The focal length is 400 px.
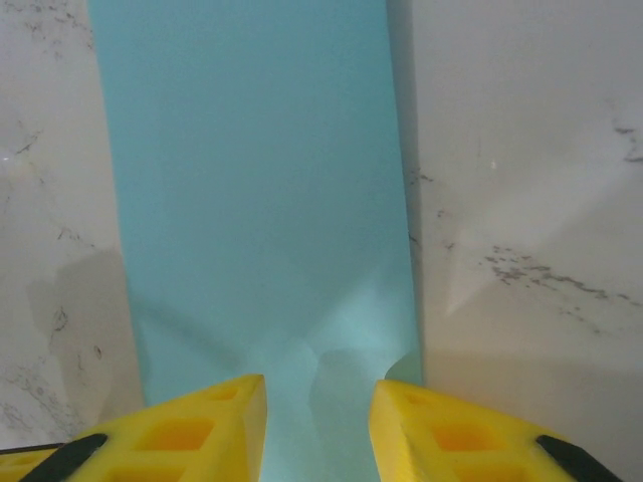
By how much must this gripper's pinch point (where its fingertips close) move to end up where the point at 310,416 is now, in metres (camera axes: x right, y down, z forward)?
(-0.003, 0.009, 0.010)

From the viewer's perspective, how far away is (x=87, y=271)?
14.6 cm

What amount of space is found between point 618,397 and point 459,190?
46 mm

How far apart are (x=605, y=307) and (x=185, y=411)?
0.077 m

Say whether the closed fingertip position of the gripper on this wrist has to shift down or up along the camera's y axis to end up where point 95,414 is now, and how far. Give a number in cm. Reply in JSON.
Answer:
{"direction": "down", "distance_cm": 3.2}

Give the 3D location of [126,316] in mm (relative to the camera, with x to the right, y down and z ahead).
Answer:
(-68, 25, 138)

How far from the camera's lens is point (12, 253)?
175 millimetres

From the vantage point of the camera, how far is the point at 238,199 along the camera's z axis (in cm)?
10.5

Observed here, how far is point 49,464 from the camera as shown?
0.186 ft

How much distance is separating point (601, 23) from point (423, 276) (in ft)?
0.173

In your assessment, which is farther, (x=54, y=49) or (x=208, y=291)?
(x=54, y=49)

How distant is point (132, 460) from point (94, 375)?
114mm

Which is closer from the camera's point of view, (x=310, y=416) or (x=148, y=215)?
(x=310, y=416)

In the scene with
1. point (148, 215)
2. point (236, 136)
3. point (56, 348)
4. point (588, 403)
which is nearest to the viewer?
point (588, 403)

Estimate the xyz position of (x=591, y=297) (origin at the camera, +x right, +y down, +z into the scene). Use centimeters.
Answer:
(4.8, 0.9, 6.9)

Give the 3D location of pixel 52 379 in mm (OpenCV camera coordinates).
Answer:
(-117, 59, 171)

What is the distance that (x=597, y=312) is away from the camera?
6.9 cm

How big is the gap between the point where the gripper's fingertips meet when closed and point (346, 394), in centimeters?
0.6

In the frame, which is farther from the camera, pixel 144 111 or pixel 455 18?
pixel 144 111

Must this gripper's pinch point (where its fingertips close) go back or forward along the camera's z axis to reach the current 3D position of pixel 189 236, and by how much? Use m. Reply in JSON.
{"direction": "forward", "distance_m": 0.023}

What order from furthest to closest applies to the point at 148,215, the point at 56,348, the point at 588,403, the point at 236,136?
the point at 56,348 > the point at 148,215 > the point at 236,136 > the point at 588,403

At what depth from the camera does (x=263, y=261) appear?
0.340ft

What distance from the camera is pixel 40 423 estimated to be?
182 mm

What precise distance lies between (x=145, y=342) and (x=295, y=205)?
0.079 metres

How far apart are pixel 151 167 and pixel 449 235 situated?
91 millimetres

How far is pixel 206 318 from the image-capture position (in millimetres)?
118

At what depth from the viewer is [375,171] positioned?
85 millimetres
